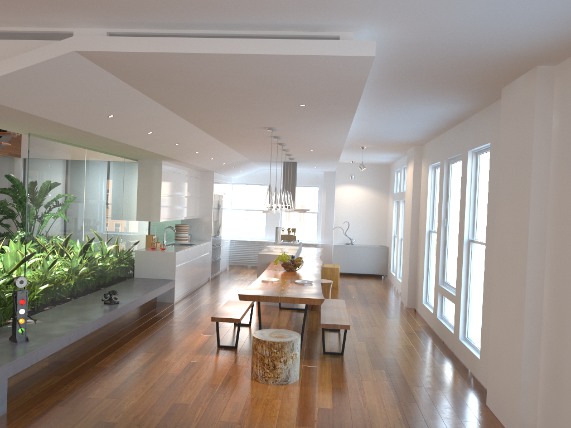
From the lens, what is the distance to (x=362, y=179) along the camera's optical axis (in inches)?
479

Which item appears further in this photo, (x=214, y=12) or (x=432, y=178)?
(x=432, y=178)

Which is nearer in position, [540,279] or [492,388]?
[540,279]

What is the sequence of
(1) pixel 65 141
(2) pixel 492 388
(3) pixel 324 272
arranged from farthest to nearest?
1. (3) pixel 324 272
2. (1) pixel 65 141
3. (2) pixel 492 388

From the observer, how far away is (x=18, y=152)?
8580mm

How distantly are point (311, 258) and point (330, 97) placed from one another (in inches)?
203

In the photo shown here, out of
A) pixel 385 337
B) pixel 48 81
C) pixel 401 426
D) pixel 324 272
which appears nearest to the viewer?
pixel 48 81

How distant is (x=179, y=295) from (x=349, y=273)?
5.23 meters

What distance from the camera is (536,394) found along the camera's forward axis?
354cm

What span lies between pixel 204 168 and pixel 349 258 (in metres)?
4.33

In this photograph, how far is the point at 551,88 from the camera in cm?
350

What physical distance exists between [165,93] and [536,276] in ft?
10.5

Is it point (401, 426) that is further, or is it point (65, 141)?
point (65, 141)

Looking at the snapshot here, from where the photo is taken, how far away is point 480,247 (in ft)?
17.1

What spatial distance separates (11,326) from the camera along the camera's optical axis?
4.73 m

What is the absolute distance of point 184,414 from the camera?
150 inches

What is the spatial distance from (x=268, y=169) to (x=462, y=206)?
24.3 ft

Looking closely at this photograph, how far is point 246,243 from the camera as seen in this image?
13.0 metres

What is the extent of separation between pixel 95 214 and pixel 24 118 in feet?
8.53

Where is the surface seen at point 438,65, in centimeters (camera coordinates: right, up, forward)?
(111, 108, 360)

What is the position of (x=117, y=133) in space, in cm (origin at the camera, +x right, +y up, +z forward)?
(-173, 83, 512)

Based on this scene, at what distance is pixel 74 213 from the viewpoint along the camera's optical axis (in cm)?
599

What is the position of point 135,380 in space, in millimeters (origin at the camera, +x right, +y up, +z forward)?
(-1357, -1509, 4467)
